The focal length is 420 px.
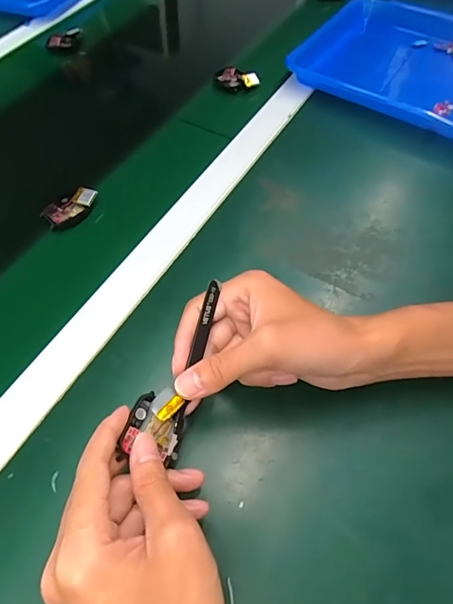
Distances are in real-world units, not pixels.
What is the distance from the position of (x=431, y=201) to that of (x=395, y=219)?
0.173ft

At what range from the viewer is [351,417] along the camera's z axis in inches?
12.93

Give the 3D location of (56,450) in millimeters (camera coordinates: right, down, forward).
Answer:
(-126, 109, 301)

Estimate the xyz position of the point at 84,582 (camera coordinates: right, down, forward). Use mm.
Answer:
(-63, 123, 183)

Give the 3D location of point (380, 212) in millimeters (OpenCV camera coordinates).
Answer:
(156, -92, 440)

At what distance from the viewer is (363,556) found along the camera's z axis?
28.2 centimetres

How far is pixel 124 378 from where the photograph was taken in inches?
13.18

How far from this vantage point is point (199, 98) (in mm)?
538

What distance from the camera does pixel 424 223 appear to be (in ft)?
1.43

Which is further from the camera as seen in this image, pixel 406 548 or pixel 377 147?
pixel 377 147

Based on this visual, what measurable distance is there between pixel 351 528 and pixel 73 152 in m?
1.49

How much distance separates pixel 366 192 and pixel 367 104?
0.14 m

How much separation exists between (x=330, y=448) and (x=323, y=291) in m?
0.14

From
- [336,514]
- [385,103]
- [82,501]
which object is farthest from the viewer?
[385,103]

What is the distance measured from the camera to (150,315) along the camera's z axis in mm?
369

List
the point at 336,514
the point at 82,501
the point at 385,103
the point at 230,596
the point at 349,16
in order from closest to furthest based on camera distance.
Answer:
the point at 82,501 → the point at 230,596 → the point at 336,514 → the point at 385,103 → the point at 349,16

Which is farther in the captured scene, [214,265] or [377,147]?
[377,147]

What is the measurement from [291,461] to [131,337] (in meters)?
0.16

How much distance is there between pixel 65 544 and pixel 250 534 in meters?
0.13

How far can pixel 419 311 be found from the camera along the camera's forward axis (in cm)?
30.1

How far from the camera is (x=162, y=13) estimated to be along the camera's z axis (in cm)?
185.8

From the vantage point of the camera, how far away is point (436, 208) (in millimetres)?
449

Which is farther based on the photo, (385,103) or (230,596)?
(385,103)
